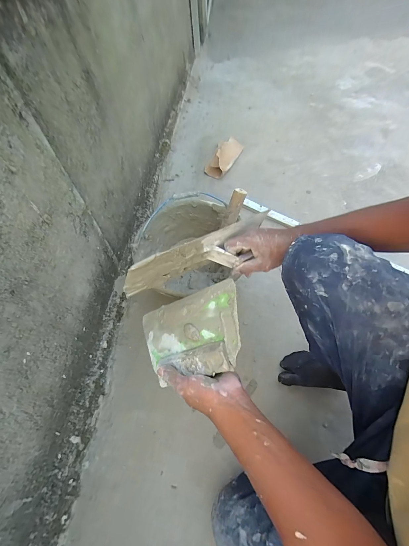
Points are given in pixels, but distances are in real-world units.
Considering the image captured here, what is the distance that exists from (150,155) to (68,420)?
91.3cm

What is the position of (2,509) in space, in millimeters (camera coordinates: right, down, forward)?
(-334, 390, 418)

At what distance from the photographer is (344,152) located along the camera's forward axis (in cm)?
105.9

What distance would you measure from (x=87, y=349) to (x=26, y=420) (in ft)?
0.65

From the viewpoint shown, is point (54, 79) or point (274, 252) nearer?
point (274, 252)

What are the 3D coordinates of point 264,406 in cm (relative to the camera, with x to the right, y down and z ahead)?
(14.9, 33.1, 63.1)

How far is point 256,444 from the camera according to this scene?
0.31 meters

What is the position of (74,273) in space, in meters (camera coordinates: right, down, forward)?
(-0.292, 0.000, 0.571)

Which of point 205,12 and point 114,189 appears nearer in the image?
point 114,189

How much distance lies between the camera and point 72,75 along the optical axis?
1.712 ft

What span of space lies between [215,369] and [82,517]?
0.49 meters

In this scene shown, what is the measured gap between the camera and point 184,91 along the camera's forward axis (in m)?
1.35

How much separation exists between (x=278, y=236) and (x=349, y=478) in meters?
0.37

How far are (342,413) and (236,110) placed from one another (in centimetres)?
135.0

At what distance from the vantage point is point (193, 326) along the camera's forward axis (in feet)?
1.38

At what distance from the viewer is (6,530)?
43.0 cm

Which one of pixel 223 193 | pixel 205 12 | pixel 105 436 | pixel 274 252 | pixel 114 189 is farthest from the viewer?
pixel 205 12

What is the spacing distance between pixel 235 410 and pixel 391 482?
0.18 meters

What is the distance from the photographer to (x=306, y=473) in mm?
286

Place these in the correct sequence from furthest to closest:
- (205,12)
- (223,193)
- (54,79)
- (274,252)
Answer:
1. (205,12)
2. (223,193)
3. (54,79)
4. (274,252)

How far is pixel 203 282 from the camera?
2.323 feet

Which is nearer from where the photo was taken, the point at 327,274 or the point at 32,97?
the point at 327,274

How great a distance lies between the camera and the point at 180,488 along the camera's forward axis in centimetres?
55.6
